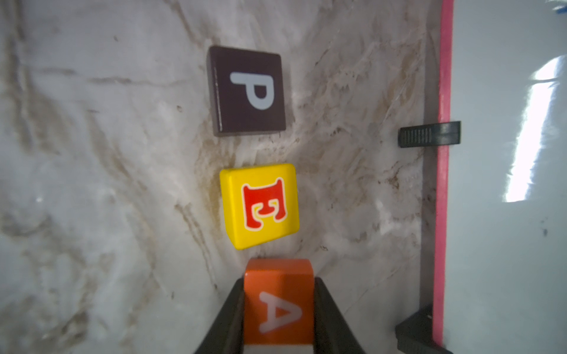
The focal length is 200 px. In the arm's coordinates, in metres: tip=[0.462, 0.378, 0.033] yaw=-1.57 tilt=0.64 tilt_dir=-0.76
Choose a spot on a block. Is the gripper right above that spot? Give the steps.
Block: at (279, 309)
Going straight down, the gripper lands at: (280, 289)
Error right in the image ≈ -0.005 m
Error up in the image ≈ -0.002 m
Image right, in the arm's axes = (cos(yaw), sin(yaw)) = (cos(-1.57), sin(-1.57)) = (0.001, -1.000)
Image up, in the arm's axes = (-sin(yaw), cos(yaw)) = (1.000, 0.001)
Move = error right × image right + error up × image up = -0.005 × (0.001, -1.000) + (-0.002) × (1.000, 0.001) = (-0.002, 0.005) m
Target = tip + move = (0.462, 0.378) + (-0.002, 0.005) = (0.460, 0.383) m
Length of the move = √((-0.002)² + 0.005²) = 0.005 m
Lined up (within 0.02 m)? 0.005 < 0.02, so yes
